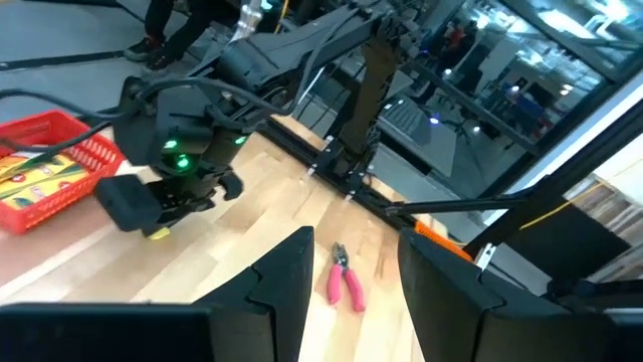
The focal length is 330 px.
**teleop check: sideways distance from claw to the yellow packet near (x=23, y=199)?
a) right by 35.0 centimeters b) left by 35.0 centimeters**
b

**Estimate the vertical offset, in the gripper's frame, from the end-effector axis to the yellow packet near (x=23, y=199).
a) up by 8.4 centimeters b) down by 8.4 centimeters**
b

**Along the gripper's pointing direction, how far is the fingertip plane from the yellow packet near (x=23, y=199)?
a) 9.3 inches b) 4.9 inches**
a

